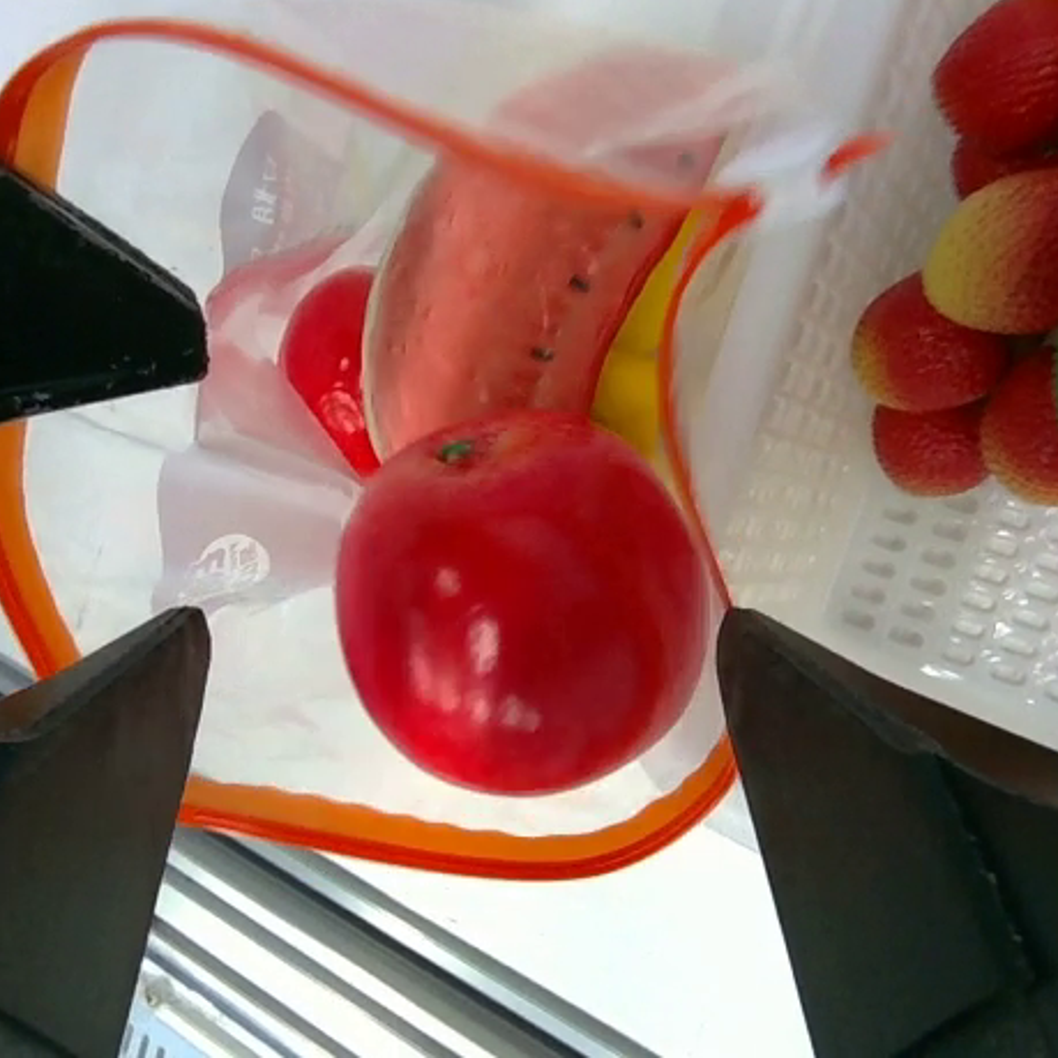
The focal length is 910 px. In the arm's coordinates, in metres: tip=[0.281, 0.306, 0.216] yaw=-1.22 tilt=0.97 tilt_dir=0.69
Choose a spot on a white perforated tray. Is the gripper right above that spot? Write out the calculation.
White perforated tray: pixel (969, 621)
Spot straight below the gripper: (459, 632)
Gap right in the picture ≈ 0.083 m
Gap up in the picture ≈ -0.015 m
Picture right, in the arm's axes = (cos(yaw), sin(yaw)) = (cos(-1.22), sin(-1.22)) = (0.344, -0.939)
Picture up, in the arm's axes = (-sin(yaw), cos(yaw)) = (0.939, 0.344)
Move = gap right · picture right + gap up · picture up = 0.083 · (0.344, -0.939) + (-0.015) · (0.939, 0.344) = (0.014, -0.083) m
Target = tip + move = (0.281, 0.306) + (0.014, -0.083) = (0.295, 0.223) m
Distance to move = √(0.014² + (-0.083)²) = 0.084 m
Lined up (within 0.02 m)? 0.084 ≥ 0.02, so no
